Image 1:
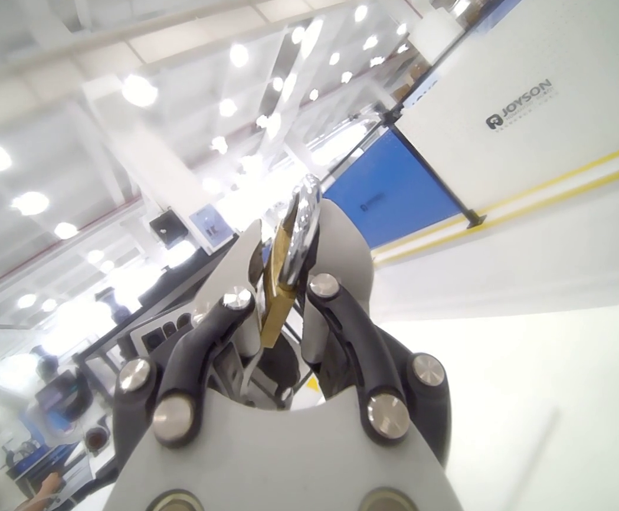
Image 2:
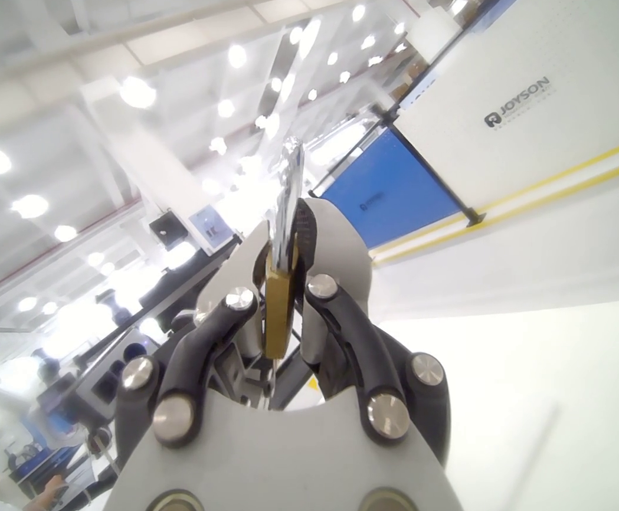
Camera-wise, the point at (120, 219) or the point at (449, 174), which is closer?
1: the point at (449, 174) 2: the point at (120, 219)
1: the point at (449, 174)
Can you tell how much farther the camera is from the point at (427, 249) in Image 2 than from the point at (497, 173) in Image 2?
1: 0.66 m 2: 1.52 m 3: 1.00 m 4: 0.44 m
1: 0.66 m
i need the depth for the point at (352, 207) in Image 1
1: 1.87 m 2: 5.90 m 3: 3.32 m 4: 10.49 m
3: 3.32 m
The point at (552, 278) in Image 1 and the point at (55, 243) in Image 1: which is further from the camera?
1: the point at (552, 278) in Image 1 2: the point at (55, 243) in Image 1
2: the point at (55, 243) in Image 1
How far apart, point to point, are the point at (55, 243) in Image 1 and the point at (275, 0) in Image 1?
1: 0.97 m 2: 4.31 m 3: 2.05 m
2: 4.31 m
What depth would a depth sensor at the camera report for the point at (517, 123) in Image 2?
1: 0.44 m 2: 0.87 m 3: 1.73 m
3: 1.73 m
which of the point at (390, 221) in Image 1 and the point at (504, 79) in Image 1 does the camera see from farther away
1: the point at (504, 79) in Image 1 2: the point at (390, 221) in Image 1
2: the point at (390, 221) in Image 1
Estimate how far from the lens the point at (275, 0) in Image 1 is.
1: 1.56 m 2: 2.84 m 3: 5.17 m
2: 2.84 m
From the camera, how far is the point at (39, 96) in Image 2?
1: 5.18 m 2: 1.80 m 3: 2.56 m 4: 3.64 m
2: 1.80 m
